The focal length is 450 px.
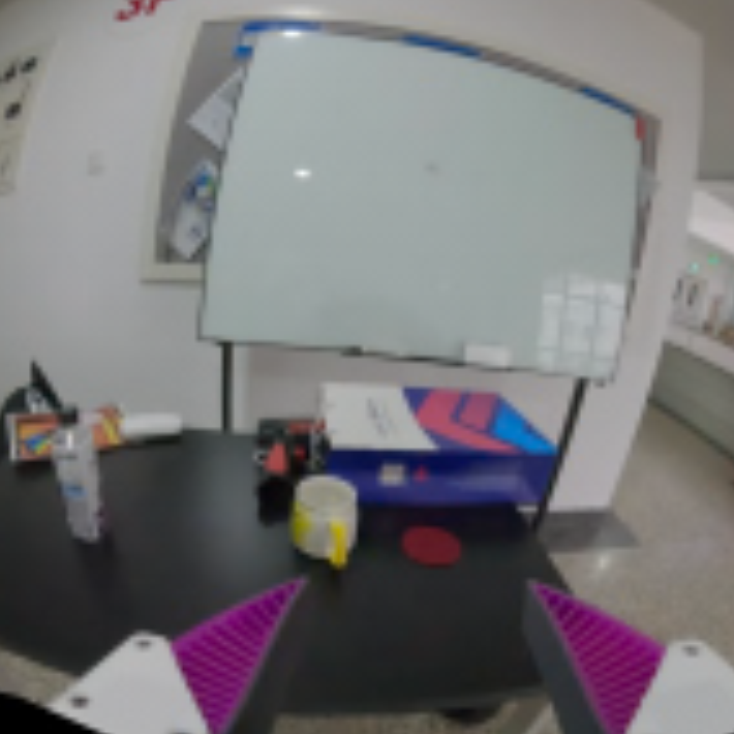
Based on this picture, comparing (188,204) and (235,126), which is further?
(188,204)

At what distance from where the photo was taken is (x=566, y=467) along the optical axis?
6.273ft

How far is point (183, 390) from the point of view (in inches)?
64.00

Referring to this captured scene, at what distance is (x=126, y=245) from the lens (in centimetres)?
144.5

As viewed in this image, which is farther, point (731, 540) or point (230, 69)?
point (731, 540)

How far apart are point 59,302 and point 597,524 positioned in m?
2.724

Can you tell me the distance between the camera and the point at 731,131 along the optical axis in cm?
173.0

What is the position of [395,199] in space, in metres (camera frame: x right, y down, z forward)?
(0.064, -0.435, 1.111)

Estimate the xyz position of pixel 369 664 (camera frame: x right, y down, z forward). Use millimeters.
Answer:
(-5, 317, 412)

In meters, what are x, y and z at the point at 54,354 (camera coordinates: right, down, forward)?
(-1.302, -0.095, 1.528)

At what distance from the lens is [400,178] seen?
1.102 metres

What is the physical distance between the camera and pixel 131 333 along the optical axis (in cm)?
154.4

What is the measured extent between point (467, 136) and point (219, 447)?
98.3 centimetres

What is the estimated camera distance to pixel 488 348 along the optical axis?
3.836ft

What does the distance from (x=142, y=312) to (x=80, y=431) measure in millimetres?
1164

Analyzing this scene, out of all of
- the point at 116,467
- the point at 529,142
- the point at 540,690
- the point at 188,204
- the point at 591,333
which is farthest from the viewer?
the point at 188,204

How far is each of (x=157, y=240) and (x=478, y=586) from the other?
1.468 metres

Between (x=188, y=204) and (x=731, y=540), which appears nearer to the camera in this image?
(x=188, y=204)

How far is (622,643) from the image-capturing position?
0.088 m

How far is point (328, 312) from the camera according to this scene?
115.4 centimetres

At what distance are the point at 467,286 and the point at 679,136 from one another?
1378 mm

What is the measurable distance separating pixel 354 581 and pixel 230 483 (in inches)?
11.60

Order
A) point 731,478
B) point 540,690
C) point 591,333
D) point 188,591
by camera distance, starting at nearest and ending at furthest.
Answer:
point 540,690
point 188,591
point 591,333
point 731,478
